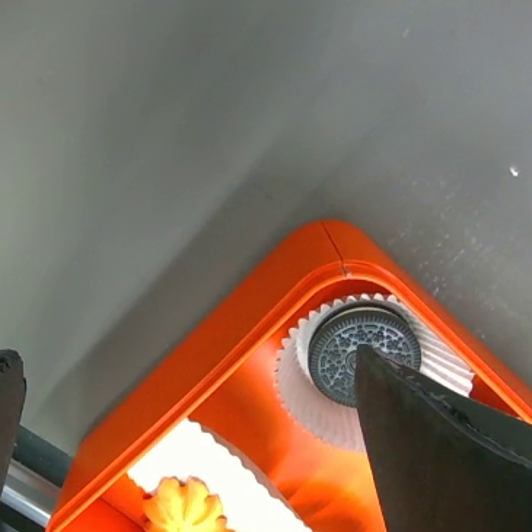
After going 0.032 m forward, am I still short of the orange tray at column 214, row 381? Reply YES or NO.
NO

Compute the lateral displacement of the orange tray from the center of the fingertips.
0.010 m right

